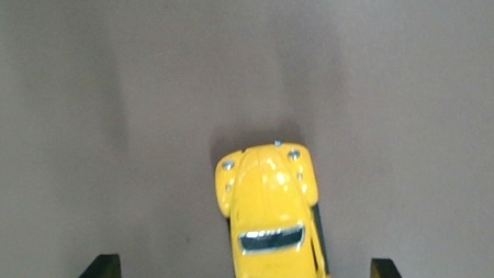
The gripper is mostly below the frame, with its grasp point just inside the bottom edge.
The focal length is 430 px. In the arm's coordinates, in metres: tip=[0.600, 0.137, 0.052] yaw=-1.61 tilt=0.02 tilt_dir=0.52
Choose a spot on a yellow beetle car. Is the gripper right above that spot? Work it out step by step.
Yellow beetle car: at (266, 184)
Going straight down, the gripper lands at: (252, 246)
Error right in the picture ≈ 0.007 m
Error up in the picture ≈ 0.025 m
Picture right, in the arm's axes = (cos(yaw), sin(yaw)) = (cos(-1.61), sin(-1.61)) = (-0.039, -0.999)
Picture up, in the arm's axes = (-sin(yaw), cos(yaw)) = (0.999, -0.039)
Move = error right * picture right + error up * picture up = 0.007 * (-0.039, -0.999) + 0.025 * (0.999, -0.039) = (0.025, -0.008) m
New position = tip + move = (0.600, 0.137) + (0.025, -0.008) = (0.625, 0.129) m
Length of the move = sqrt(0.025^2 + (-0.008)^2) = 0.026 m
Lined up (within 0.02 m)? 0.026 >= 0.02, so no
